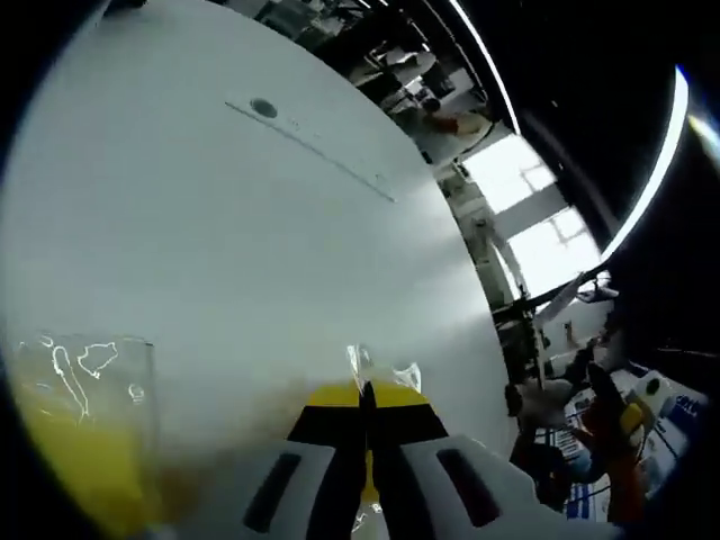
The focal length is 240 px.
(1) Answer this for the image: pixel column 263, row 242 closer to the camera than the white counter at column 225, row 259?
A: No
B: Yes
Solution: A
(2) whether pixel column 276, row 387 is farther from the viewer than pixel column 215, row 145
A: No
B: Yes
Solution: A
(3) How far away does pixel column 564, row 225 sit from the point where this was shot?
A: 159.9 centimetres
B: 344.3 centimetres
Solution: B
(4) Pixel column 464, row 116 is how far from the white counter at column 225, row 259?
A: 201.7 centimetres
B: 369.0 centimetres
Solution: A
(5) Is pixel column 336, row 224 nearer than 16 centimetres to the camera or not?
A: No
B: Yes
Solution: A
